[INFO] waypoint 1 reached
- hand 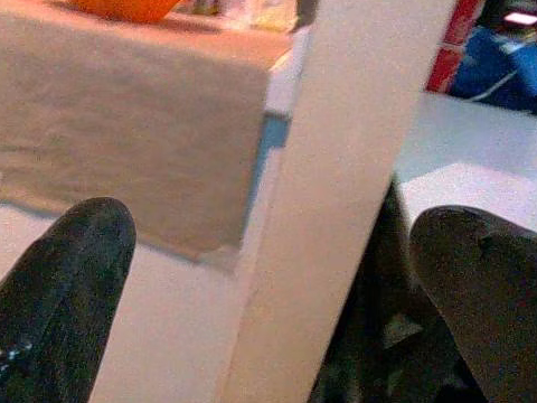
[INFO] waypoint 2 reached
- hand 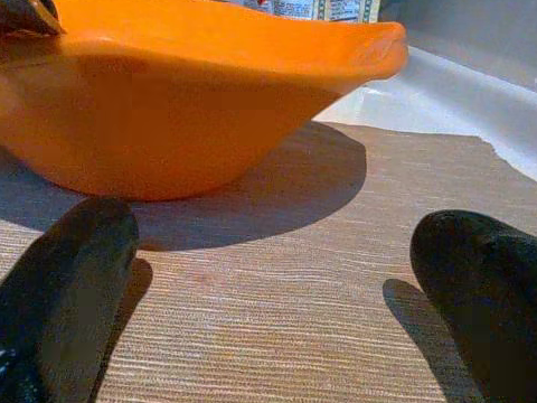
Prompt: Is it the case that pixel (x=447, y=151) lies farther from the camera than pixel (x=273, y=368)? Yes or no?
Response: yes

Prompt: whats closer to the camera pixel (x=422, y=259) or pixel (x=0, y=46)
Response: pixel (x=0, y=46)

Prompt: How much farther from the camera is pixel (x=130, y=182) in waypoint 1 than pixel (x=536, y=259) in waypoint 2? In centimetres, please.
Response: 37.7 centimetres

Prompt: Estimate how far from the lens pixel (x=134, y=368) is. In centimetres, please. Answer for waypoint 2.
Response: approximately 9.4 centimetres

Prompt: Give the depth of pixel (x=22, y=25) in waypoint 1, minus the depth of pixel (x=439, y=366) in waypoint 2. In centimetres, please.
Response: 29.3 centimetres

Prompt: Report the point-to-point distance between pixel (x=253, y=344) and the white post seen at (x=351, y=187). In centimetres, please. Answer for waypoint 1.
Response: approximately 21.9 centimetres

